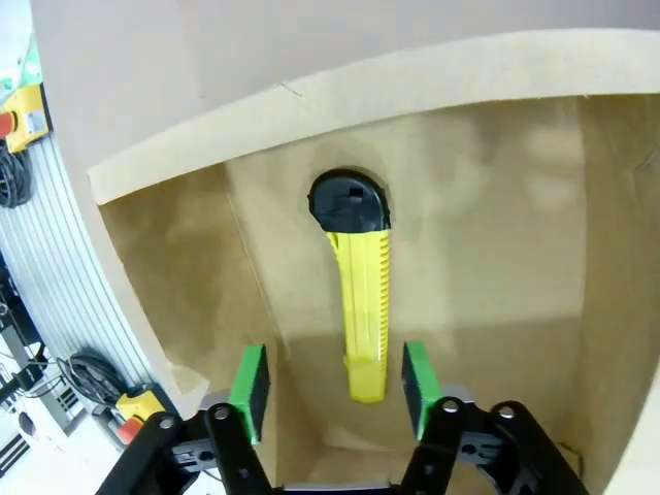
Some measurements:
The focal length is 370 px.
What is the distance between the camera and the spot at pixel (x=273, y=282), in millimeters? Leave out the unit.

214

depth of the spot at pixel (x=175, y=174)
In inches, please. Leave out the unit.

3.9

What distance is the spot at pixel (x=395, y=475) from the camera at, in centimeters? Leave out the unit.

22.2

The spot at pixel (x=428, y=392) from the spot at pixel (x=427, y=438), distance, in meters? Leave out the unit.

0.023

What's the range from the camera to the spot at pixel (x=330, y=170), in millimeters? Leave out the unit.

164

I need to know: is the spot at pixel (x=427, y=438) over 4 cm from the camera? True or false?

true

